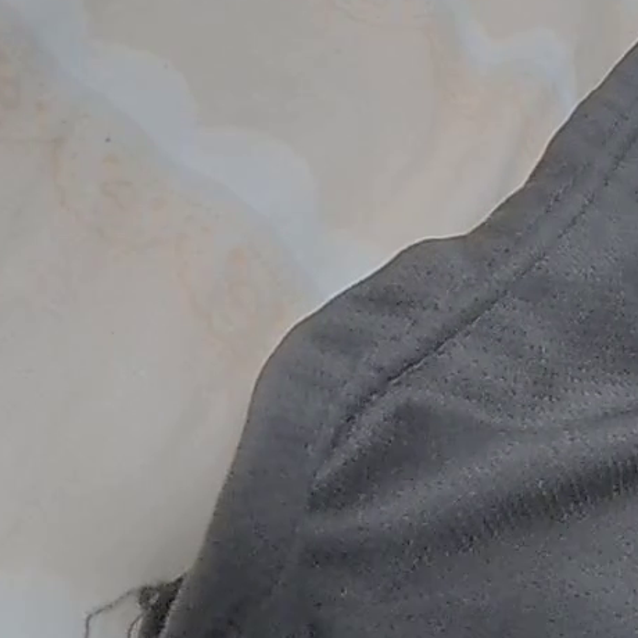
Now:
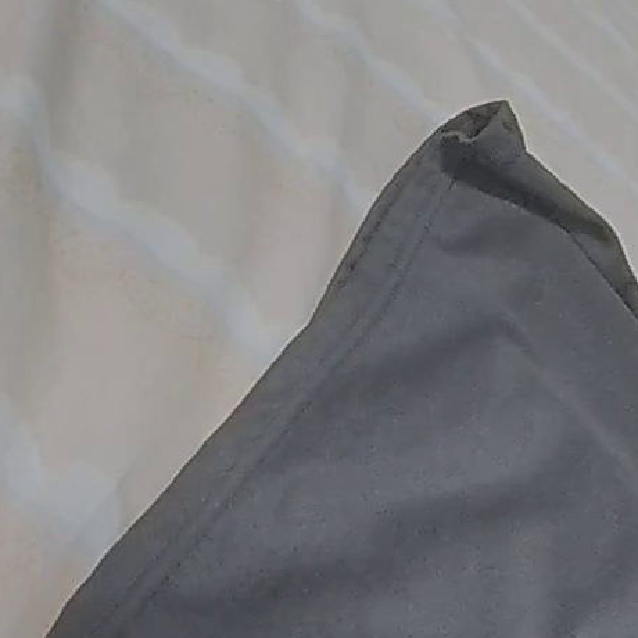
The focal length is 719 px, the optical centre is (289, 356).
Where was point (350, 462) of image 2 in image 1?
out of view
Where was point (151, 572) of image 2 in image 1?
[614, 136]
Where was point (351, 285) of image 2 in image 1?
out of view
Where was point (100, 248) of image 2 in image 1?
out of view
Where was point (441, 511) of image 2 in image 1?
out of view
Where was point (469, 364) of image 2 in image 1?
out of view
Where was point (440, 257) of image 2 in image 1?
out of view
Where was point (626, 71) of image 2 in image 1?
out of view
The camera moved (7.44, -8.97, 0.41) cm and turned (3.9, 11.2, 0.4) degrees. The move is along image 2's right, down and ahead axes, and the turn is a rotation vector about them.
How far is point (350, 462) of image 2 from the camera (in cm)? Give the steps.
Match in image 1: out of view, so can't triangulate
Depth ≈ 19.9 cm
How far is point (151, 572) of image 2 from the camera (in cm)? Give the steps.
Match in image 1: (614, 136)
Lens distortion: too large to triangulate
Depth ≈ 16.2 cm
